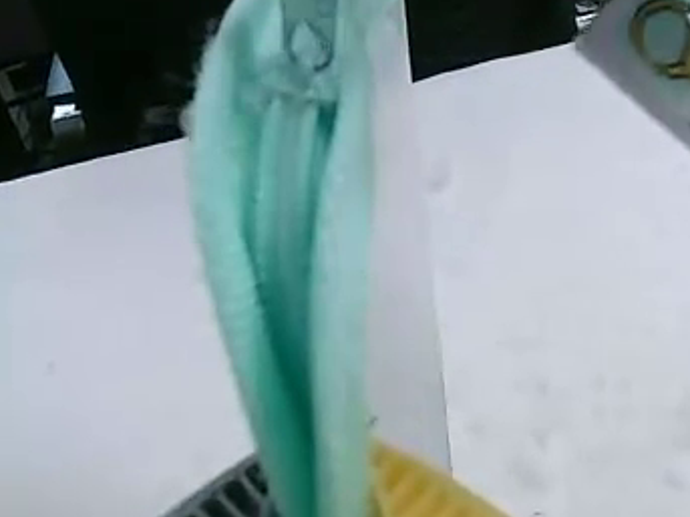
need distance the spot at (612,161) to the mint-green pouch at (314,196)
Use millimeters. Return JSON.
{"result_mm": 371}
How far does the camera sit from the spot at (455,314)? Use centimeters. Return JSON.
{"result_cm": 38.7}
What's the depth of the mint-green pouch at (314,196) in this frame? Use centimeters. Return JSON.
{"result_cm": 11.4}
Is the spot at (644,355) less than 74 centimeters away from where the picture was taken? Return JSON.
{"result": true}
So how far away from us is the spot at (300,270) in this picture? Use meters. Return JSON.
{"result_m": 0.111}
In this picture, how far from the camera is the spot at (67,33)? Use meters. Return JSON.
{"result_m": 0.712}
